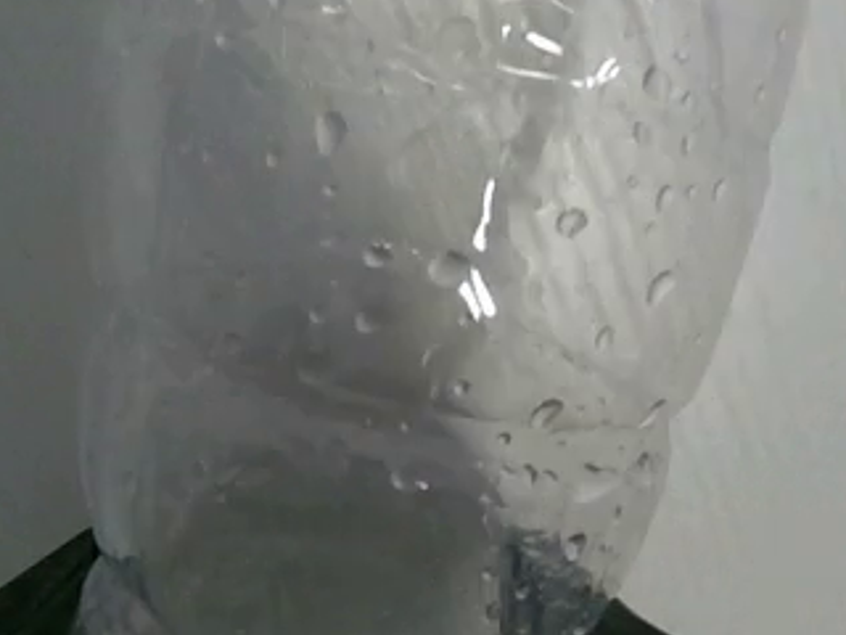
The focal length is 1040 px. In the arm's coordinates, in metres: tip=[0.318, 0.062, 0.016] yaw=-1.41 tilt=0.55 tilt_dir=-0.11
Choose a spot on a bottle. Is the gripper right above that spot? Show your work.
Bottle: at (445, 64)
Where the gripper would land: (315, 555)
Offset right in the image ≈ 0.011 m
Offset up in the image ≈ 0.066 m
Image right, in the arm's axes = (cos(yaw), sin(yaw)) = (cos(-1.41), sin(-1.41)) = (0.160, -0.987)
Image up, in the arm's axes = (-sin(yaw), cos(yaw)) = (0.987, 0.160)
Move = offset right × image right + offset up × image up = 0.011 × (0.160, -0.987) + 0.066 × (0.987, 0.160) = (0.067, 0.000) m
New position = tip + move = (0.318, 0.062) + (0.067, 0.000) = (0.385, 0.062) m
Length of the move = √(0.067² + 0.000²) = 0.067 m
Lined up (within 0.02 m)? 0.067 ≥ 0.02, so no
